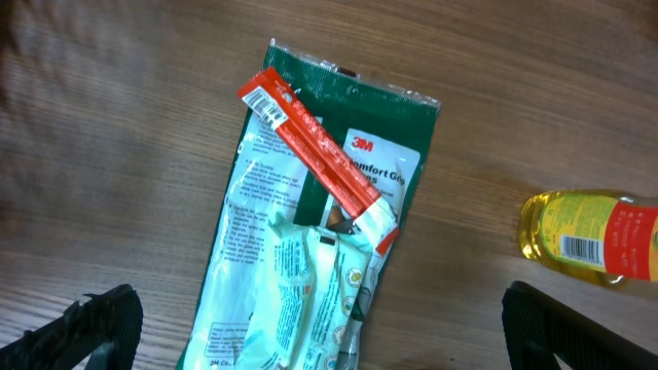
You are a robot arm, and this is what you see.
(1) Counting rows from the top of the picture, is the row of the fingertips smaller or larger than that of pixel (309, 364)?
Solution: smaller
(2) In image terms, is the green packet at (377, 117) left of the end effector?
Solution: nope
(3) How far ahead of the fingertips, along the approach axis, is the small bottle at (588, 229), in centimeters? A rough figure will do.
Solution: 11 cm
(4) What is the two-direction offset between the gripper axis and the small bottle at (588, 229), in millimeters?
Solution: right: 170 mm and down: 49 mm
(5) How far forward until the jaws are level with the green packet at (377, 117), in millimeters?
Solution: 183 mm
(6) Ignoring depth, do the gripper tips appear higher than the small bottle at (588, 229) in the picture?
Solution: nope
